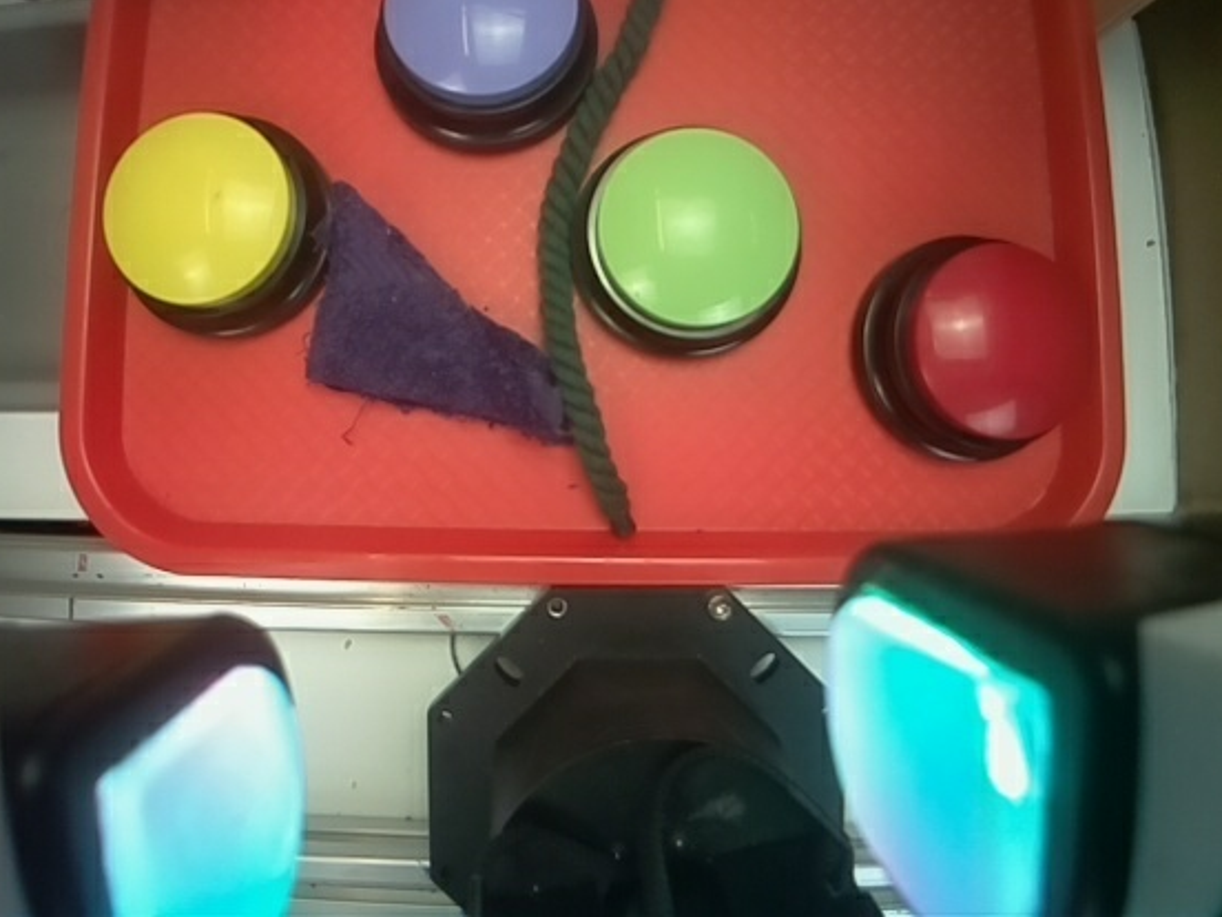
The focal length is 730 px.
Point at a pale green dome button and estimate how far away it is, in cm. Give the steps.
Location: (689, 231)
Edge pixels: (690, 127), (690, 353)
Span in pixels = 353 - 127 = 226 px
Real span ≈ 8.2 cm
Depth = focal length × real span / span in pixels = 730 × 8.2 / 226 = 26.5 cm
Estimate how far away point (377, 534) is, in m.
0.276
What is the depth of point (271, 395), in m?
0.280
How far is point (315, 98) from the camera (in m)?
0.288
